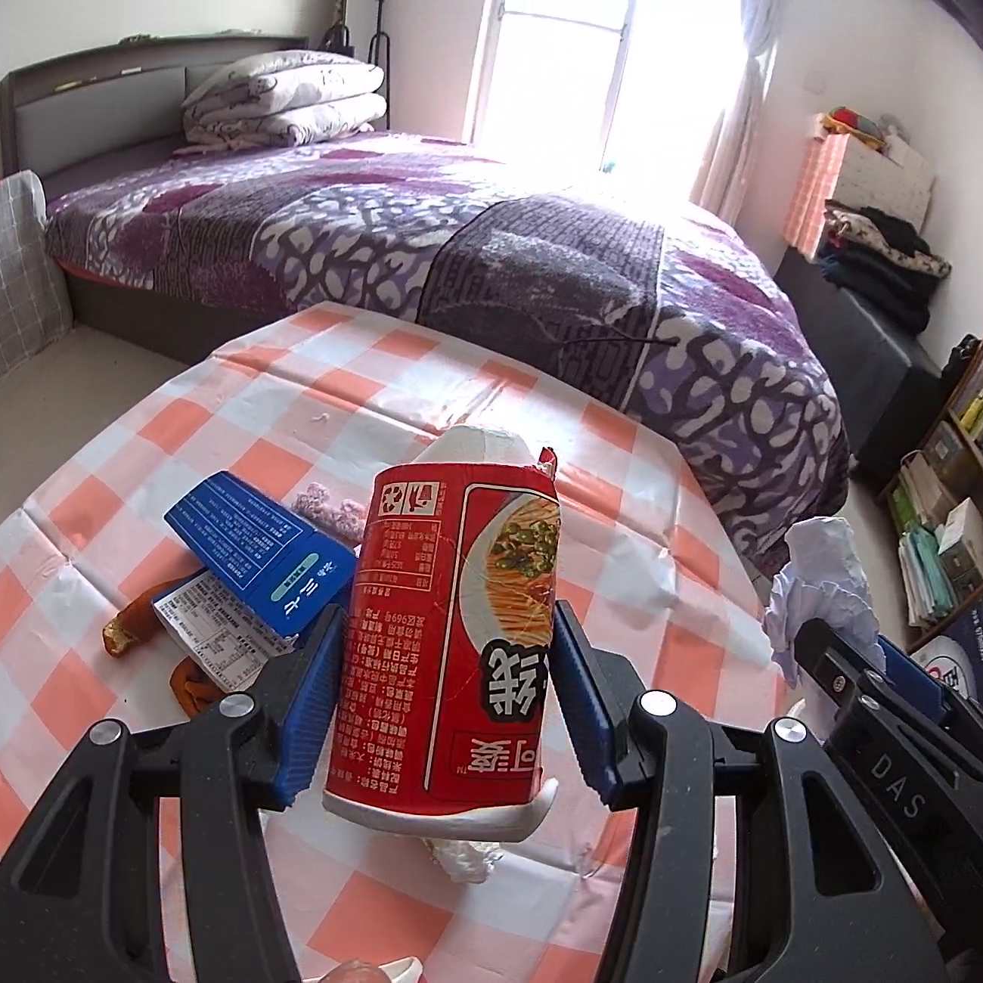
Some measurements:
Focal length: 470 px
Query: Imagine someone sliding the blue box @ [277, 565] over to the red noodle cup. Right or left, in the image?
(A) right (B) left
Result: A
Query: With an aperture of 6 centimetres, is the gripper wide enough for the red noodle cup?
(A) No (B) Yes
Result: B
Query: Is the blue box @ [277, 565] closer to the camera or farther from it than the red noodle cup?
(A) farther (B) closer
Result: A
